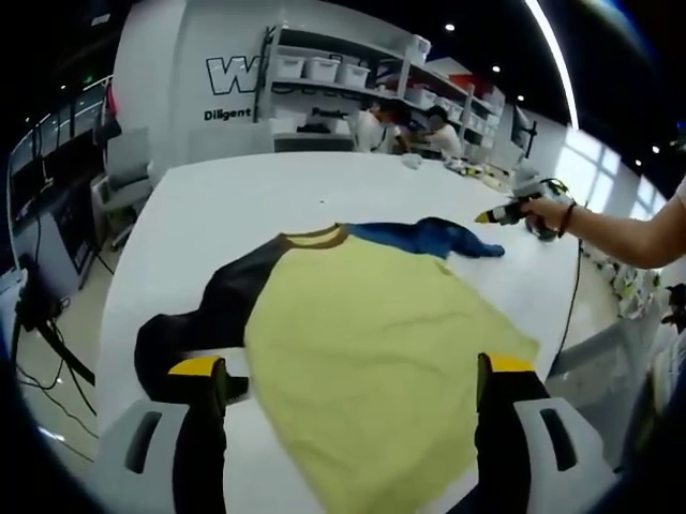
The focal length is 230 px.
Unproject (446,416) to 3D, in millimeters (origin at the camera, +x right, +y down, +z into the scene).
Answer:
(102, 167, 178)

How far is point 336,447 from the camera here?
147 mm

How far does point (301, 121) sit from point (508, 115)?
15.545 ft

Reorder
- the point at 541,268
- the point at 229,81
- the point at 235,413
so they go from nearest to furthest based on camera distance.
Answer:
the point at 235,413 → the point at 541,268 → the point at 229,81

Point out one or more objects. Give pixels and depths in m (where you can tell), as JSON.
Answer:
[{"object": "chair", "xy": [120, 171]}, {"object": "white table", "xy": [247, 193], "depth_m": 0.539}, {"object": "brown collar", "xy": [313, 235], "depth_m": 0.413}]

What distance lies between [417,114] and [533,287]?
12.017 ft

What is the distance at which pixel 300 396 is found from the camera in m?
0.184

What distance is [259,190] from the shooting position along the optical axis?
563 millimetres

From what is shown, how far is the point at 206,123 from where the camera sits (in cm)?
173.6

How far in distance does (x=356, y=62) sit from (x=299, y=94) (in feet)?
3.090

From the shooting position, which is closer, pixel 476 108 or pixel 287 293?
pixel 287 293

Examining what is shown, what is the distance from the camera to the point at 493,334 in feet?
0.902

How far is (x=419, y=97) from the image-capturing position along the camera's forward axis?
236.1 centimetres

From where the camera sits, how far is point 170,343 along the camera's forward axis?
0.180m

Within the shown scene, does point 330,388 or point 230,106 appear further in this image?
point 230,106

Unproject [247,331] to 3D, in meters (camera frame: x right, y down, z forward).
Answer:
(-0.115, 0.085, 0.230)

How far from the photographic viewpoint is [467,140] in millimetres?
3596

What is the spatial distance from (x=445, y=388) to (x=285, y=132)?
216.4 centimetres
